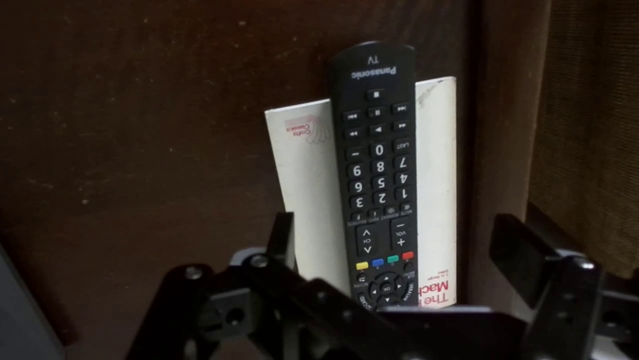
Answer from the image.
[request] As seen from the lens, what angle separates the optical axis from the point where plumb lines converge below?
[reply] 25 degrees
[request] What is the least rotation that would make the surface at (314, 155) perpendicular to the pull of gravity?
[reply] 2 degrees
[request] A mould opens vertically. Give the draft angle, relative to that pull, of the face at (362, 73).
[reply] 87 degrees
